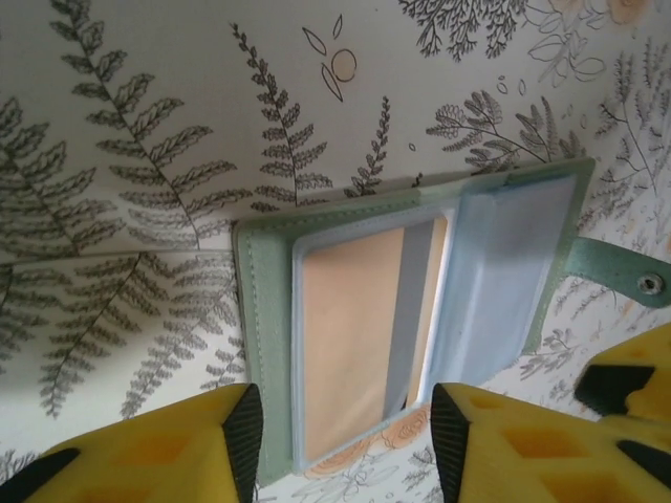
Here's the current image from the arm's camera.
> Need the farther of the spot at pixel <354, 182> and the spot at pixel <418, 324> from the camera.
The spot at pixel <418, 324>.
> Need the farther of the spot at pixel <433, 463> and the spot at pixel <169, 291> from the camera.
The spot at pixel <433, 463>.
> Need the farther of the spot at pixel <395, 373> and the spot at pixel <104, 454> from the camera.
The spot at pixel <395, 373>.
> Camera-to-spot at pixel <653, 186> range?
23 centimeters.
